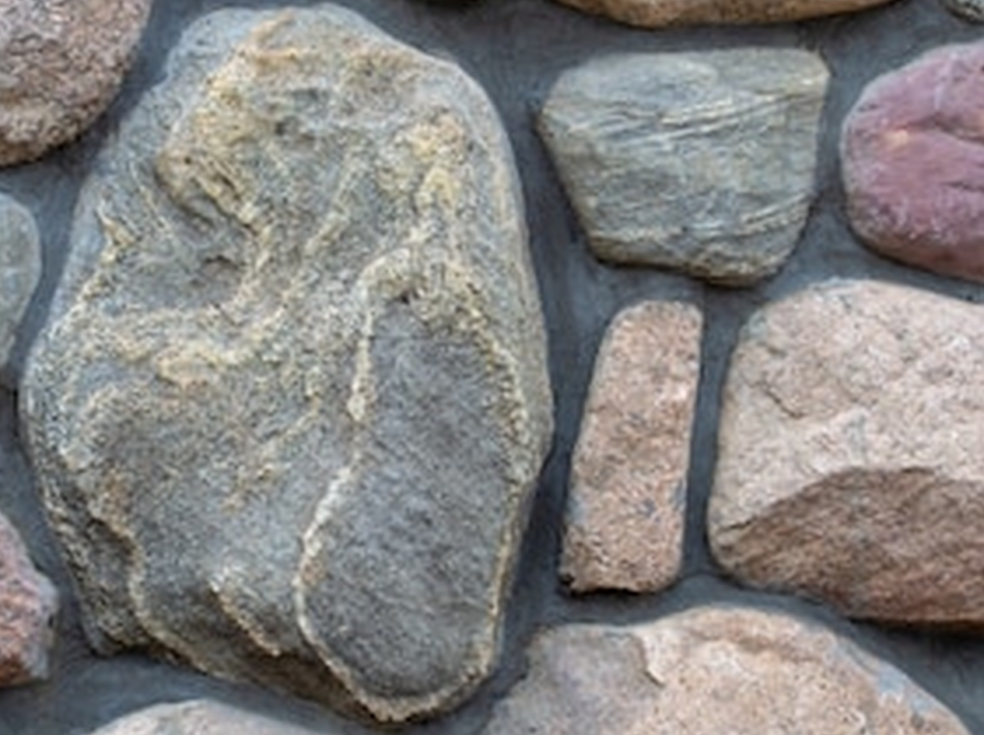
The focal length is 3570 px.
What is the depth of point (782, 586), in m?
1.985
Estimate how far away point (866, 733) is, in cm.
197.0
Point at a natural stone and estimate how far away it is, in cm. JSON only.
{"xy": [295, 372], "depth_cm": 188.5}
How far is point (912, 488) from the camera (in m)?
1.966
